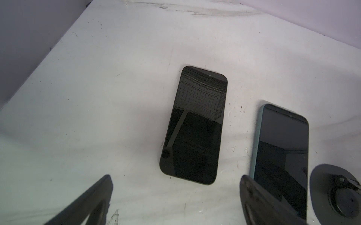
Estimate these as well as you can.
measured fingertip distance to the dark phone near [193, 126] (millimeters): 89
